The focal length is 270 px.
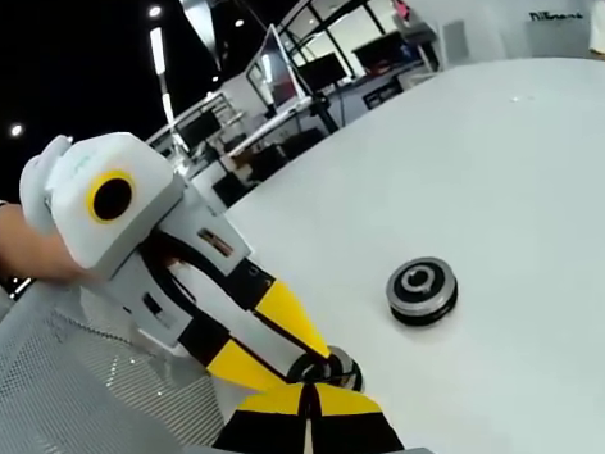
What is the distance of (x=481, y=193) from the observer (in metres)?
0.196

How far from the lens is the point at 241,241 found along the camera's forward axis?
5.85 inches

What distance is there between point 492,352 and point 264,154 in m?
2.720

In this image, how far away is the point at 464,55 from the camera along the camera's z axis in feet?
4.049

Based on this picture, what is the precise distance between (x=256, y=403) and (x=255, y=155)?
2.833 metres

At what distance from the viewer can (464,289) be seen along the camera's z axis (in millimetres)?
138

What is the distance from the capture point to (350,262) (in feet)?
0.721

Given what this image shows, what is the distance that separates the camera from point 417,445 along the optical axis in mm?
83

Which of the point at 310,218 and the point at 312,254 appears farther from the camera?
the point at 310,218

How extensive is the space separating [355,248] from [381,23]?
3.109 metres

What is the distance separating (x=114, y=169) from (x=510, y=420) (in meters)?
0.213

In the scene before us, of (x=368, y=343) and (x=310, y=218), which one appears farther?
(x=310, y=218)

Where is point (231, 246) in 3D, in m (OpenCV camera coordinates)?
(-0.040, 0.011, 0.147)

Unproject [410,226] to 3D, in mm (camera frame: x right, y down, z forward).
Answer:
(91, -2, 215)

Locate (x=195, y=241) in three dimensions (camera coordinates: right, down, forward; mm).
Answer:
(-61, 8, 146)

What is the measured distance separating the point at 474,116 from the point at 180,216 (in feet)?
1.383

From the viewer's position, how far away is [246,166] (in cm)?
302.2

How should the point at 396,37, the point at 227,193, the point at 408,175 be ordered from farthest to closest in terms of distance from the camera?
the point at 227,193
the point at 396,37
the point at 408,175

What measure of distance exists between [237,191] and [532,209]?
121.62 inches

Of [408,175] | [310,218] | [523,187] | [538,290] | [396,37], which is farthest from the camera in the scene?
[396,37]

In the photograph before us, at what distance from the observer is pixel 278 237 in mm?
332

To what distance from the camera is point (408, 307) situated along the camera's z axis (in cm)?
13.2

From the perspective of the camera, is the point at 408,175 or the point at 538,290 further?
the point at 408,175
